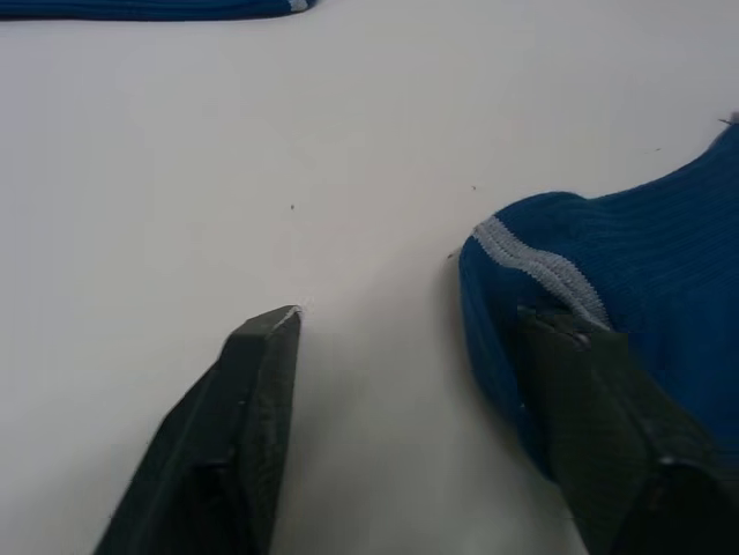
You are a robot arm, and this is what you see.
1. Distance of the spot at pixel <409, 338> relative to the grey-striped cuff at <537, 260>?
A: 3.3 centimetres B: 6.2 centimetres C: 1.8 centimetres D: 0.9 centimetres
A
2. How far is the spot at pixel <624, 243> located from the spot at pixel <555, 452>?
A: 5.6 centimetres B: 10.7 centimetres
A
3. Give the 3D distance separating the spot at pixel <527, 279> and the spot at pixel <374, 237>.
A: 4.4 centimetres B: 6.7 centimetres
A
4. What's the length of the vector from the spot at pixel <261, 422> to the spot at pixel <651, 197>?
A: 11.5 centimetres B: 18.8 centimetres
A
